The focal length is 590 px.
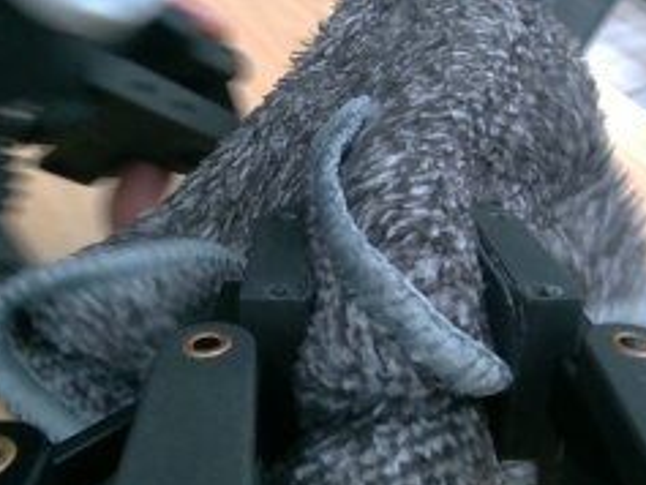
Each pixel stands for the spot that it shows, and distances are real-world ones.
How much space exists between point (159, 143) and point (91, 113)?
0.70 inches

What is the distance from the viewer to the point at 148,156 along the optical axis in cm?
13.7

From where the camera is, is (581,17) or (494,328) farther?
(581,17)

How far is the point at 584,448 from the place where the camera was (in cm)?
6.8

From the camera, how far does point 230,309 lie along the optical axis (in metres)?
0.084

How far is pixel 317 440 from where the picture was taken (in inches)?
2.86

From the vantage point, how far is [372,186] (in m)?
0.084

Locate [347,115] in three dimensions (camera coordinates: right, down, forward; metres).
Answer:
(0.004, -0.021, 0.096)

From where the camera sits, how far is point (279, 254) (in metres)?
0.082

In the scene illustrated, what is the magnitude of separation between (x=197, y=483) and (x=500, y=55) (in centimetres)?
8.8

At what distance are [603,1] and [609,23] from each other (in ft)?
2.617

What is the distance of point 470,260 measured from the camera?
7.9cm

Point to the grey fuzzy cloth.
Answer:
[442,94]

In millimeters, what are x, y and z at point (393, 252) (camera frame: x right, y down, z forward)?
(9, 1, 78)

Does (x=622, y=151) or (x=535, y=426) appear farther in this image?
(x=622, y=151)

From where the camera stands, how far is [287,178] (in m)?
0.097

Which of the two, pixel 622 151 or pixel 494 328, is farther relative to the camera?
pixel 622 151
